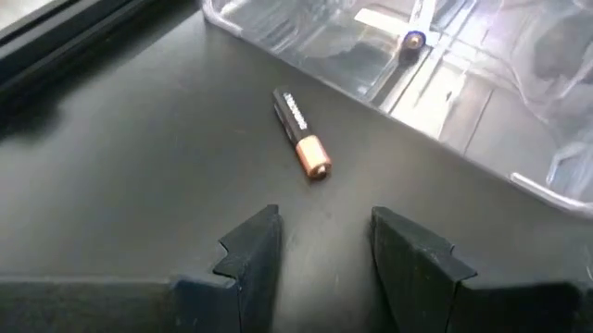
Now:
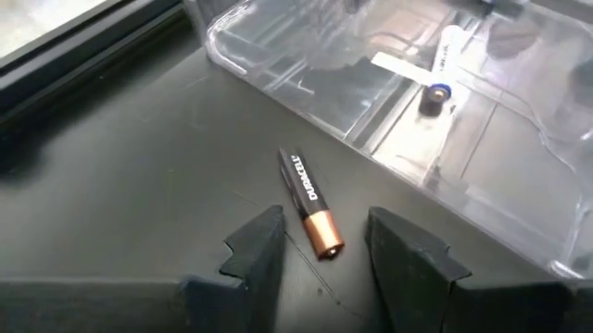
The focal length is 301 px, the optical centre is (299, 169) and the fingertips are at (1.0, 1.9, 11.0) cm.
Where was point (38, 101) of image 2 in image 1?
[52, 63]
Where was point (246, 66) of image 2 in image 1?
[244, 24]
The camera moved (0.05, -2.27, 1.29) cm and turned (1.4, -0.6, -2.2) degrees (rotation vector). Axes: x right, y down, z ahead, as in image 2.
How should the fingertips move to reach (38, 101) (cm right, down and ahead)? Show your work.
In image 1: (52, 63)
Lens distortion: small
Without the rotation = (52, 63) rotated by (-1.4, 0.6, 2.2) degrees = (63, 63)
Shift in y = 63 − 101 = -38 px
Pixels from centre = 63 − 169 = -106 px
Depth = (focal length × move down − pixels from centre × move ahead) / shift = (301 × (-2.27) − (-106) × 1.29) / (-38) = (-683.27 − (-136.74)) / (-38) = -546.53 / (-38) = 14.4 cm
Right of the camera ≈ -12.7 cm
Down from the camera ≈ -3.3 cm
From the fingertips = (right, down, depth) − fingertips = (-12.7, -3.3, 14.4) − (1.0, 1.9, 11.0) = (-13.7, -5.2, 3.4) cm
Between the fingers? no
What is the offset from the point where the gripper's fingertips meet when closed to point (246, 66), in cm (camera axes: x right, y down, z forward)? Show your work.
In image 1: (244, 24)
Lens distortion: small
Without the rotation = (244, 24) rotated by (-1.4, 0.6, 2.2) degrees = (253, 31)
Shift in y = 31 − 66 = -35 px
Pixels from centre = 31 − 169 = -138 px
Depth = (focal length × move down − pixels from centre × move ahead) / shift = (301 × (-2.27) − (-138) × 1.29) / (-35) = (-683.27 − (-178.02)) / (-35) = -505.25 / (-35) = 14.4 cm
Right of the camera = (x − centre x) × depth / focal length = (246 − 299) × 14.4 / 301 = -2.5 cm
Down from the camera = (y − centre y) × depth / focal length = (66 − 169) × 14.4 / 301 = -4.9 cm
From the fingertips = (right, down, depth) − fingertips = (-2.5, -4.9, 14.4) − (1.0, 1.9, 11.0) = (-3.5, -6.8, 3.4) cm
Between the fingers? no
